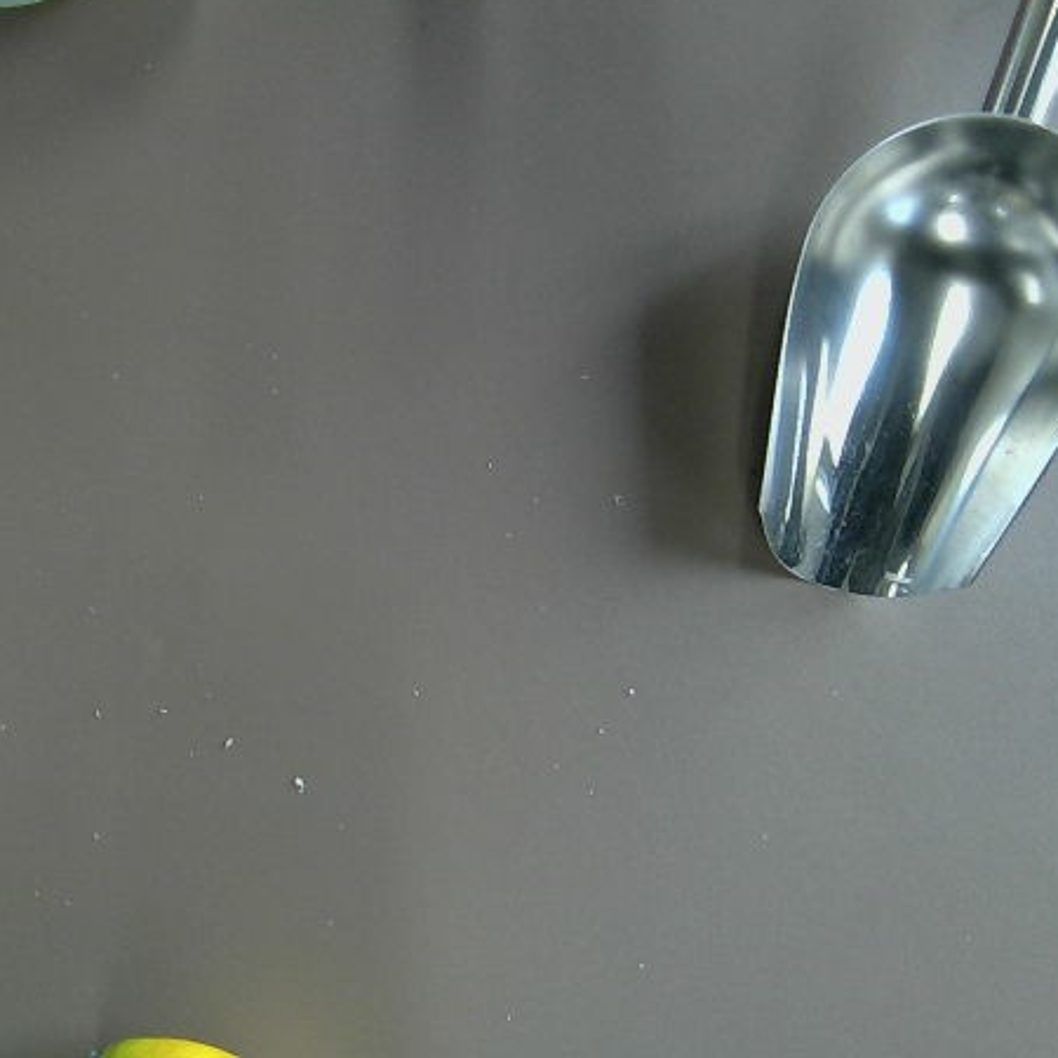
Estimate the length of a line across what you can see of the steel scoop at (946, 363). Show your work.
Physical size ~ 17.5 cm
Edge pixels: (901, 592), (1016, 18)
Apparent size = sqrt((1016 - 901)**2 + (592 - 18)**2) = 585 px
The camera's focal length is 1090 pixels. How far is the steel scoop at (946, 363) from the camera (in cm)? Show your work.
Distance from the camera = focal length * physical size / apparent size = 1090 * 17.5 / 585 = 32.6 cm
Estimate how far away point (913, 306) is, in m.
0.337
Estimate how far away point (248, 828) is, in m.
0.358
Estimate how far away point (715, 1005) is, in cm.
34.4
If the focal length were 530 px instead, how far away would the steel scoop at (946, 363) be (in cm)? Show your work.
Distance from the camera = focal length * physical size / apparent size = 530 * 17.5 / 585 = 15.9 cm
